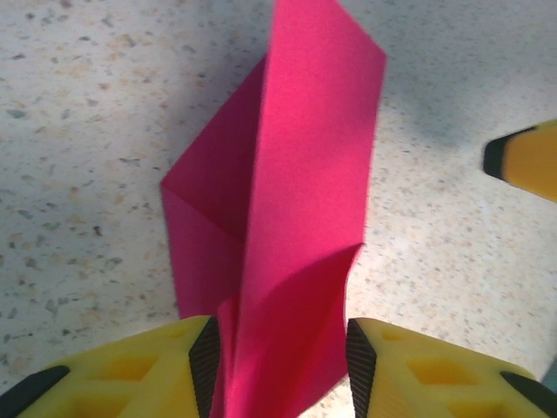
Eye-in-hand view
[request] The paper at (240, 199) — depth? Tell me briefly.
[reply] The camera is 14 centimeters from the paper at (240, 199).
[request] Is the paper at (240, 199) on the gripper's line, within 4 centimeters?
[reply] Yes
